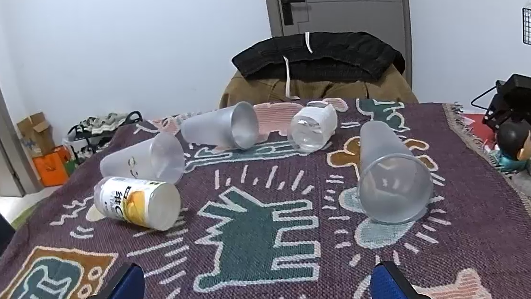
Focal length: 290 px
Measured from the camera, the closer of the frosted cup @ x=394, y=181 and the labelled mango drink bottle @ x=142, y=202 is the frosted cup.
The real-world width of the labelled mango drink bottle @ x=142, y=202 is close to six centimetres.
